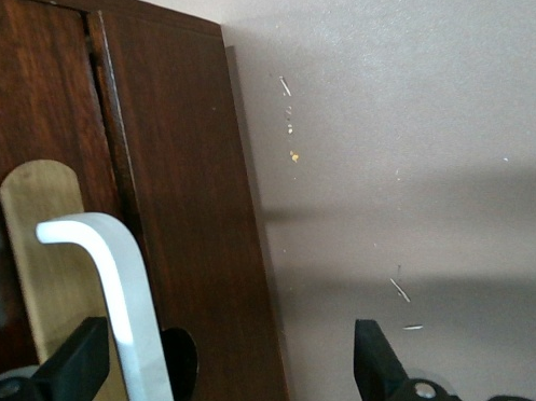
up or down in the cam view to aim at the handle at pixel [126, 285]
up
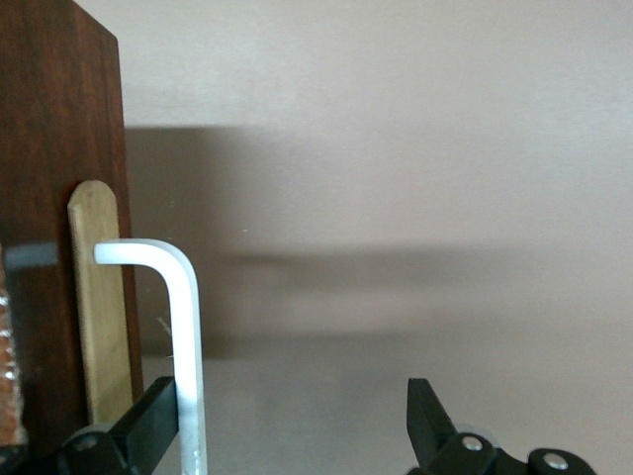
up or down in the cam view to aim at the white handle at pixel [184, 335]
up
